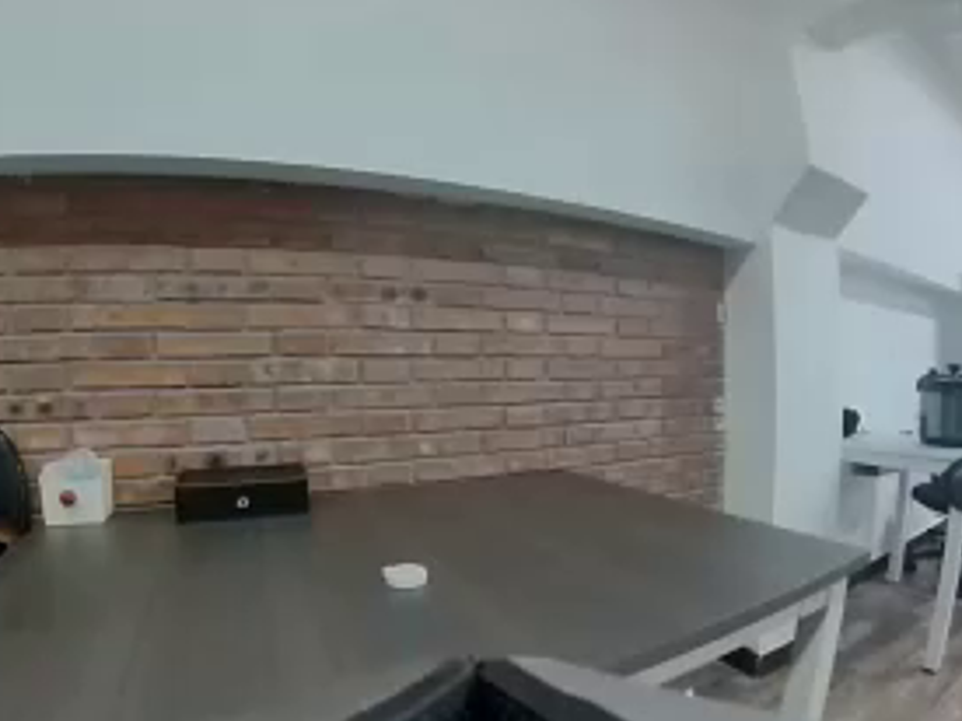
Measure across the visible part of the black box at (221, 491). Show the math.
Actual span ~ 24.6 cm
Edge pixels: (172, 495), (305, 485)
Span in the image = sqrt((305 - 172)**2 + (495 - 485)**2) = 133 px
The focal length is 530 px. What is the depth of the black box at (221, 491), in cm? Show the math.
Distance = focal length * actual span / span in the image = 530 * 24.6 / 133 = 98.0 cm
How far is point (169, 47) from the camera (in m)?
0.822
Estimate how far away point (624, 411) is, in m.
1.497
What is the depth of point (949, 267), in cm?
228.6
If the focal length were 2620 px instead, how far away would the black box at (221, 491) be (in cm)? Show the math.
Distance = focal length * actual span / span in the image = 2620 * 24.6 / 133 = 484.6 cm
